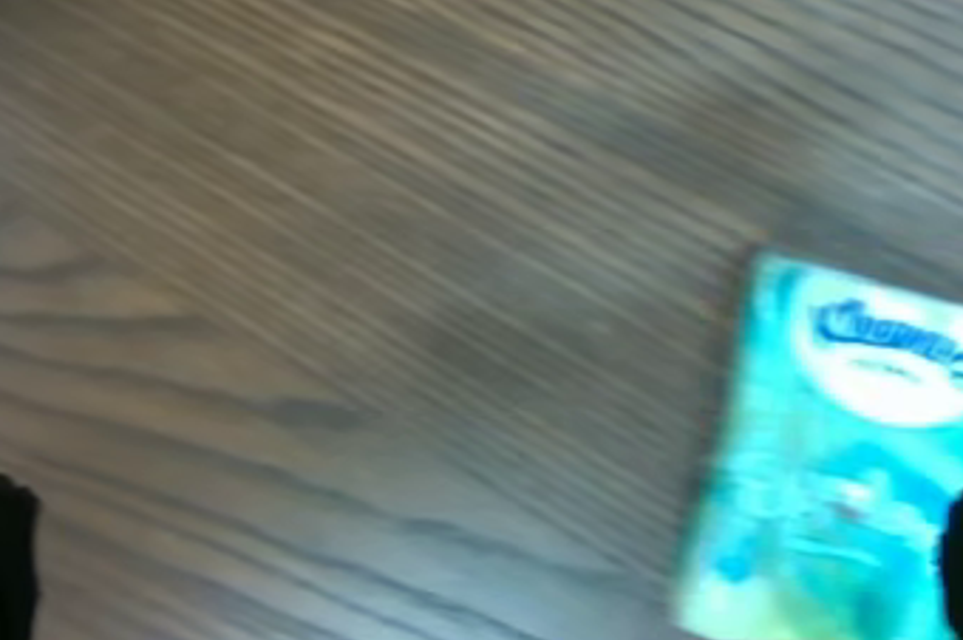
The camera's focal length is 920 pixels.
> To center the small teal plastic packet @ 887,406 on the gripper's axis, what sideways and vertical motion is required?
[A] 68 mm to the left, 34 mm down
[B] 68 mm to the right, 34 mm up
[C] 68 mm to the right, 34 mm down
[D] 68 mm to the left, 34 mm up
C
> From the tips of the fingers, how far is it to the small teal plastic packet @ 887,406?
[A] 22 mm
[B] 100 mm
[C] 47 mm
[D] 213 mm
B
